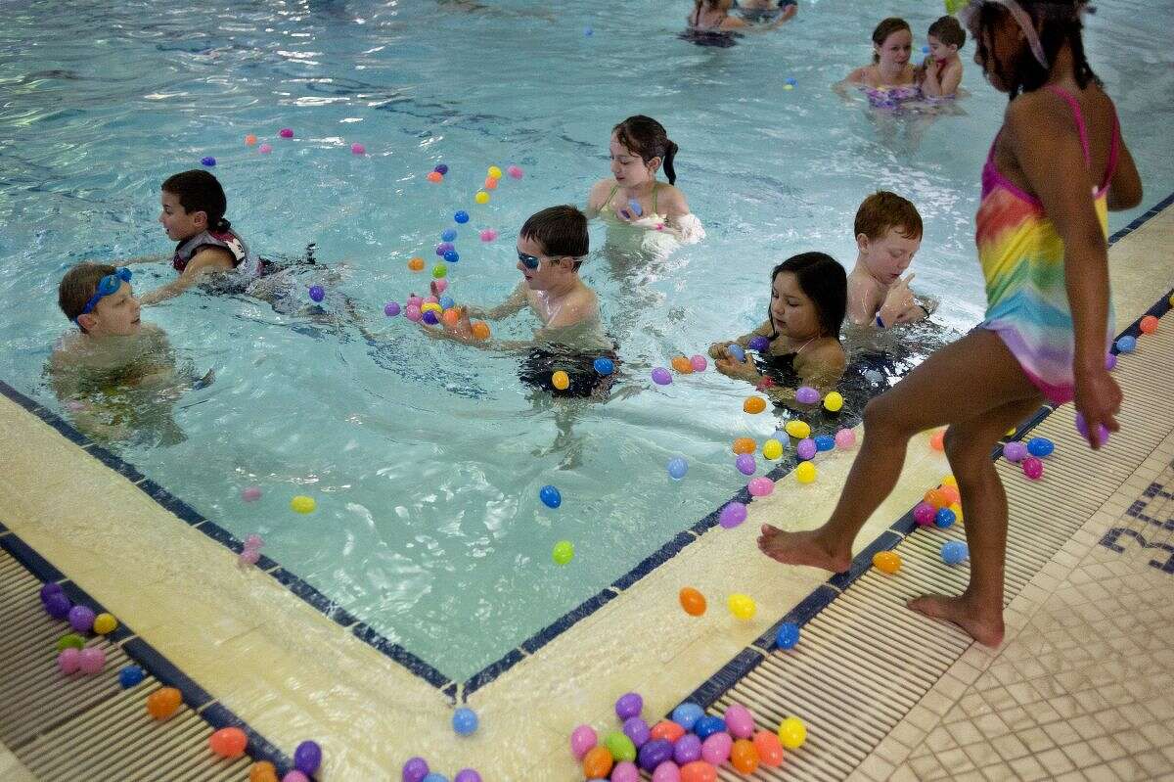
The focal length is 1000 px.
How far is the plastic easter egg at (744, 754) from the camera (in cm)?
225.4
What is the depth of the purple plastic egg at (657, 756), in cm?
223.6
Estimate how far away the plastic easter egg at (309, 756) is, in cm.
220.5
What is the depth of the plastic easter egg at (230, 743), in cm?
224.8
